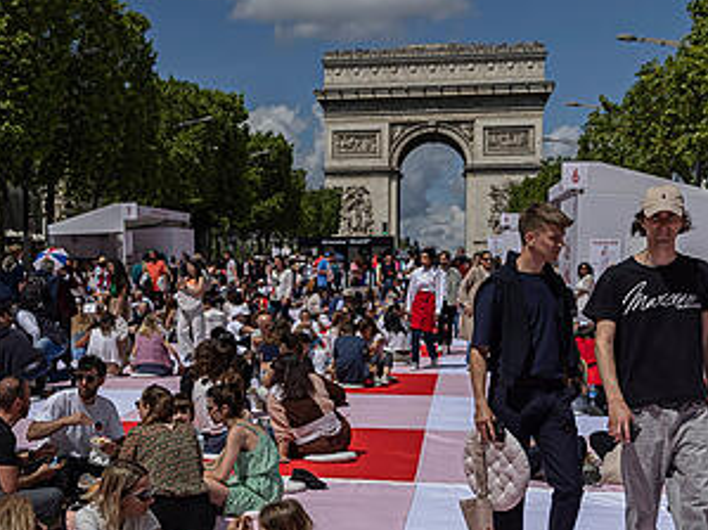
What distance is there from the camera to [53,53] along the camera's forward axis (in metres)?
38.0

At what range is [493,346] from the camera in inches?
229

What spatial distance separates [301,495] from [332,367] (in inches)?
294

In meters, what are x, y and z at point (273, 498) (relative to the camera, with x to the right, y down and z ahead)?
(-0.54, 1.55, 7.49)

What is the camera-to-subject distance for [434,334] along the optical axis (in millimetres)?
20090

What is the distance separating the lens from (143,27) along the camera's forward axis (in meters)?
52.4

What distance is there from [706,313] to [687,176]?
145 feet

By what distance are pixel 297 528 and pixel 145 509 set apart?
88cm

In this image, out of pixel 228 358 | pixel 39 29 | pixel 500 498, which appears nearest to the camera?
pixel 500 498

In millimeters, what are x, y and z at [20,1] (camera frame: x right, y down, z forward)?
(-11174, -8824, 36972)

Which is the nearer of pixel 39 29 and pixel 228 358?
pixel 228 358

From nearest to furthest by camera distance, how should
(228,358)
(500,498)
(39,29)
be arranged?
(500,498) < (228,358) < (39,29)

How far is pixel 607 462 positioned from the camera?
9.00 m

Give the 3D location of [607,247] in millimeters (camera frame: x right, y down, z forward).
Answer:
(4840, -342, 22357)

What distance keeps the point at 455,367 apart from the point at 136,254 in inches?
812

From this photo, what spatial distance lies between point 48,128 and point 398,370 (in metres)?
22.2

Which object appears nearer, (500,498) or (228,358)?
(500,498)

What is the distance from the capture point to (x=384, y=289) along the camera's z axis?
1316 inches

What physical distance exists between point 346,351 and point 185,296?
3.57m

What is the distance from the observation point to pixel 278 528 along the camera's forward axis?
463 centimetres

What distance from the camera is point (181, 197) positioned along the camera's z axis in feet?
211

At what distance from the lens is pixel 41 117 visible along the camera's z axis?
121ft
